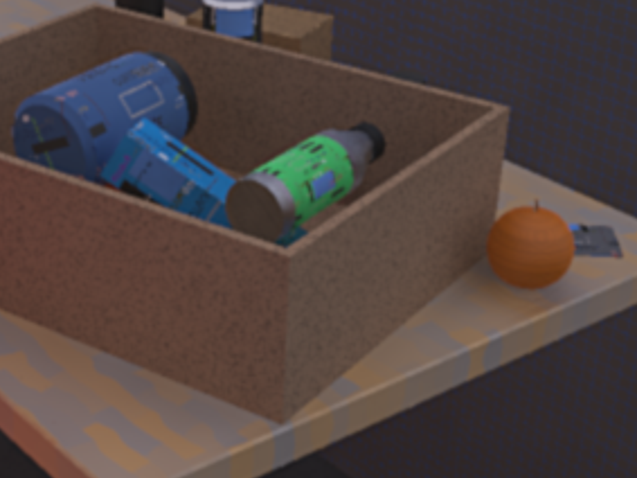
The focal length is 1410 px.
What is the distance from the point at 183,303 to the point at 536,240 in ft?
0.92

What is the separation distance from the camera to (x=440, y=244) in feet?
3.36

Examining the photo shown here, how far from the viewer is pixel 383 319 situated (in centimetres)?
97.6

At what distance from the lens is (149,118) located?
1.05 metres

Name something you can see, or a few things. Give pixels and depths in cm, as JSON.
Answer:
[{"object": "bottle", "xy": [302, 181], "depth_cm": 95.5}, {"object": "jar", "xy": [102, 113], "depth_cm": 101.6}]

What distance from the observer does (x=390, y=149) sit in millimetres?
1125

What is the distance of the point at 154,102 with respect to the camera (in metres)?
1.06

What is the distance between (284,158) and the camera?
96.9 cm

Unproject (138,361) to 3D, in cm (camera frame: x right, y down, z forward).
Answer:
(-12.1, 8.2, 93.8)

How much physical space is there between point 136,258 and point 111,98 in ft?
0.57

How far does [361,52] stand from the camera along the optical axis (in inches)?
71.97

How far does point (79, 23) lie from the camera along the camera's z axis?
1222 millimetres

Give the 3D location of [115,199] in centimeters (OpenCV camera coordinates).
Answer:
(-12.9, -2.5, 89.4)

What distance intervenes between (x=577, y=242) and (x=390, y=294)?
0.23m
